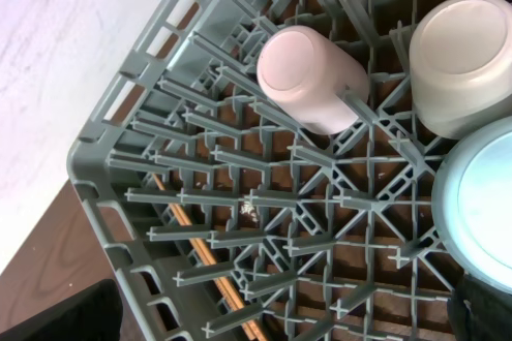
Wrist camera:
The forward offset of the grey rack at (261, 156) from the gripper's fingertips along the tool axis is 27 centimetres.
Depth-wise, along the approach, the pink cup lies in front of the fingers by 18 centimetres.
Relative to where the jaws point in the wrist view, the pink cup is 5 centimetres up.
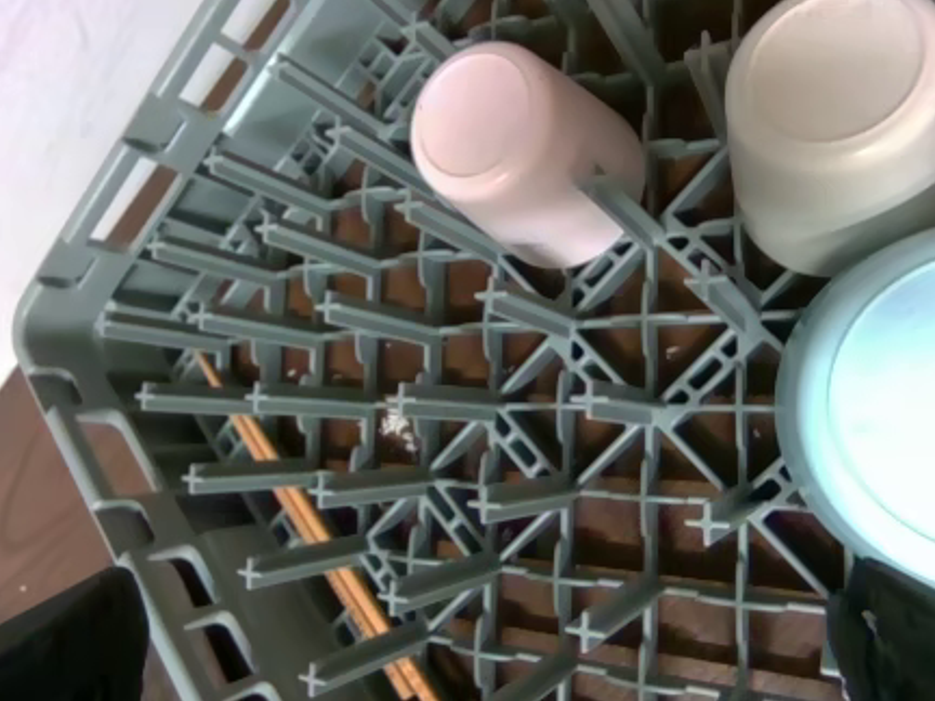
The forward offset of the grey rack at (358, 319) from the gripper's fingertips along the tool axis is 23 centimetres.
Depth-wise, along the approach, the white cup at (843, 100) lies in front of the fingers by 13 centimetres.
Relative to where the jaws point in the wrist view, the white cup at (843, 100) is 6 centimetres up.
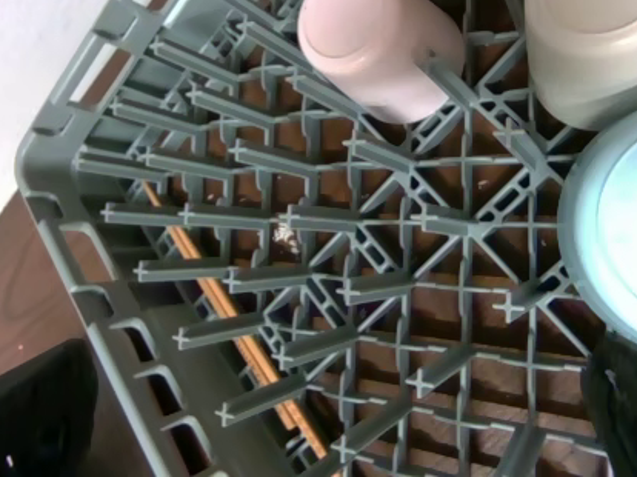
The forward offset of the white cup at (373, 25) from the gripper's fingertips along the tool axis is 18 centimetres.
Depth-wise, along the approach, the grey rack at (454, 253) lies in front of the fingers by 19 centimetres.
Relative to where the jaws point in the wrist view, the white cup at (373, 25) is 5 centimetres up.
